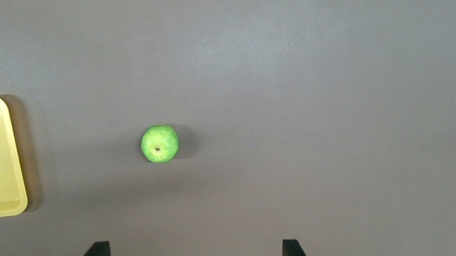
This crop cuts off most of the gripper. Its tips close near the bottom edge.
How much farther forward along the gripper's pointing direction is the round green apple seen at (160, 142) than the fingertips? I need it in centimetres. About 41.9 cm along the axis.
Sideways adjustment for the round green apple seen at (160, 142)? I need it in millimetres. That's 97 mm left.
